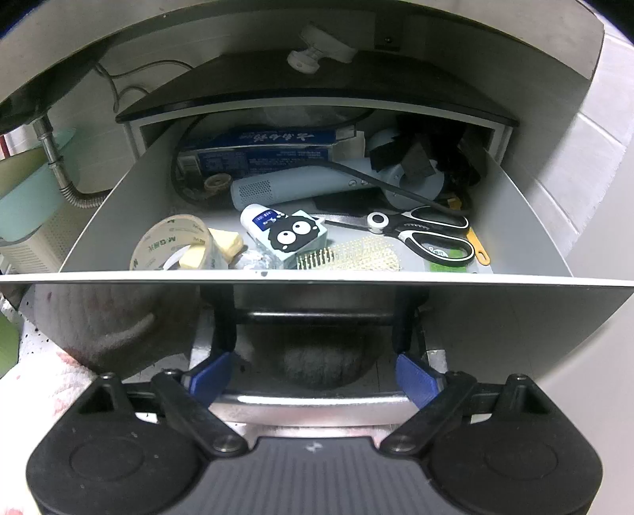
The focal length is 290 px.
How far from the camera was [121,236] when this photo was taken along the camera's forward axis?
0.236 meters

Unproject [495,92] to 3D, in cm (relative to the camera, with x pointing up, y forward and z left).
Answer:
(24.7, 27.0, -23.3)

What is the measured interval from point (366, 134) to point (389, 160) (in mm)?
52

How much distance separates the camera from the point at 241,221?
0.276 metres

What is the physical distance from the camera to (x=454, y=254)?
28.3 cm

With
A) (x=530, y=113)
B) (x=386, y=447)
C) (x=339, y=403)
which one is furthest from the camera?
(x=530, y=113)

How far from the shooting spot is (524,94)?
8.62 inches

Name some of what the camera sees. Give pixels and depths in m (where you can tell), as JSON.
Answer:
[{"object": "steel handle", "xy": [313, 400], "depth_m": 0.132}, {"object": "yellow comb", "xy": [348, 260], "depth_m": 0.264}, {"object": "white tube", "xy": [257, 222], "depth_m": 0.265}, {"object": "grey drawer", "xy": [515, 313]}, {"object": "tape roll", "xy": [172, 248], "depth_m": 0.245}]

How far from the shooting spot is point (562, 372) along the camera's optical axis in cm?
20.1

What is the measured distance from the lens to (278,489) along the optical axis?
4.3cm

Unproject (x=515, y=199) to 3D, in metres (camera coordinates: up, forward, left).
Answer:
(0.079, 0.227, -0.191)

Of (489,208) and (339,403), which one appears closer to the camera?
(339,403)

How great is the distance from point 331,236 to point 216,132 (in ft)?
0.697

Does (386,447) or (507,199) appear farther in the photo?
(507,199)

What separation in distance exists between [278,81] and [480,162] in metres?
0.229

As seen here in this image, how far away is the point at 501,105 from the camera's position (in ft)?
0.872

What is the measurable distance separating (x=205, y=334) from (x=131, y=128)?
0.954 ft

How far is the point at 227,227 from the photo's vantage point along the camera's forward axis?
301mm
